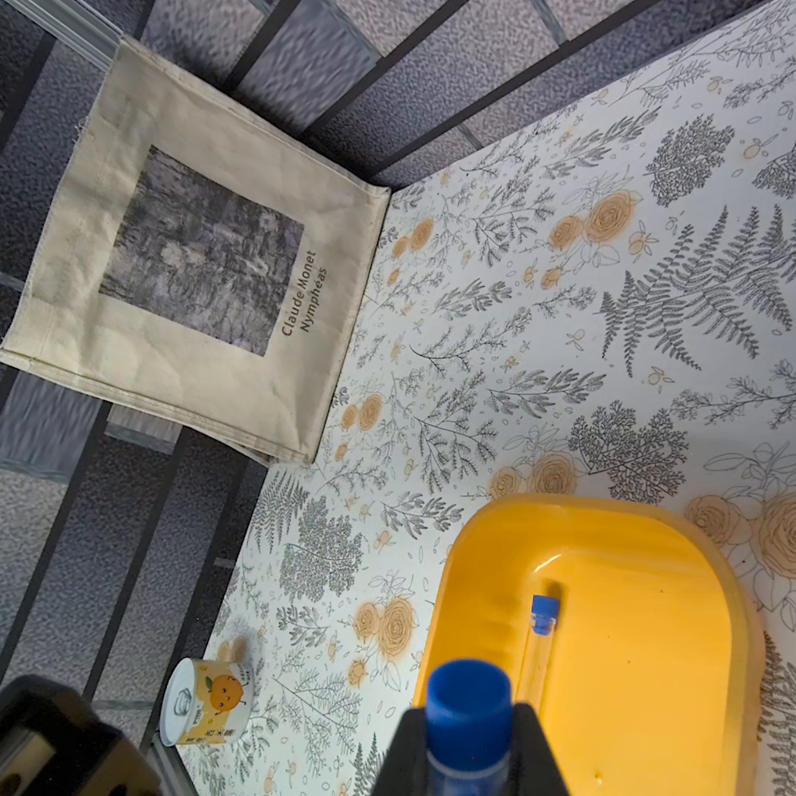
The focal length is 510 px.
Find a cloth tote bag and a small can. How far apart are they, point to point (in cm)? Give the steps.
Cloth tote bag: at (198, 262), depth: about 55.4 cm
Small can: at (206, 698), depth: about 49.3 cm
Gap in the image plane: about 41.6 cm
Depth gap = 55.4 - 49.3 = 6.1 cm
Straight-line distance = sqrt(gap in the image plane^2 + depth gap^2) = sqrt(41.6^2 + 6.1^2) = 42.0 cm
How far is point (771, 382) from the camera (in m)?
0.27
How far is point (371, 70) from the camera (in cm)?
53.7
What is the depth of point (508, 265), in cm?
45.1
